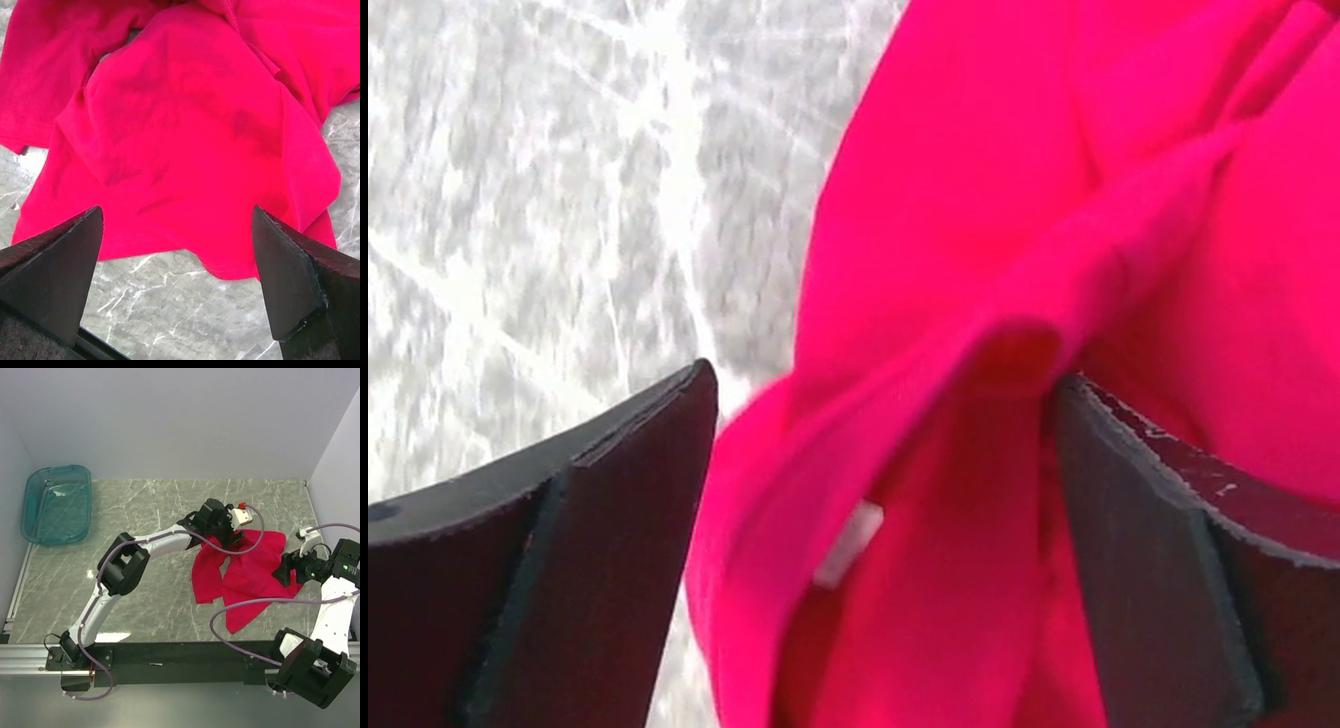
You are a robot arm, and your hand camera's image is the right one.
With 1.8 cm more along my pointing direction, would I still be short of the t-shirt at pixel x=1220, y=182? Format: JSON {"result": true}
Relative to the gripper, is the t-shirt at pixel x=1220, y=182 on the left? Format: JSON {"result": false}
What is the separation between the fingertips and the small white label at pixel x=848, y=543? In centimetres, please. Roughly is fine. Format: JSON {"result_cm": 5}
